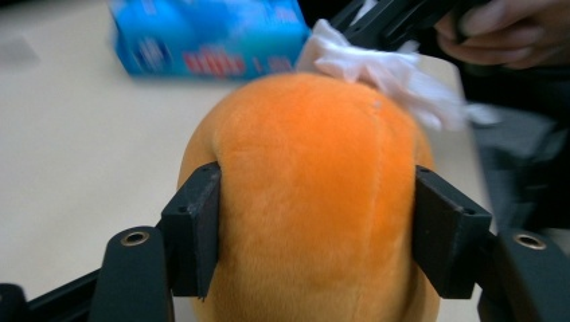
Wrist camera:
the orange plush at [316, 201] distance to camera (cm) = 8.0
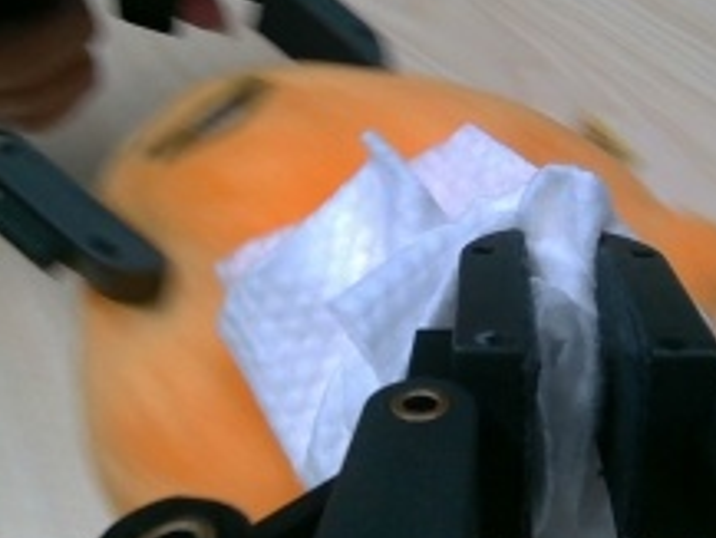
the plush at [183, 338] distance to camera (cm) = 11.5
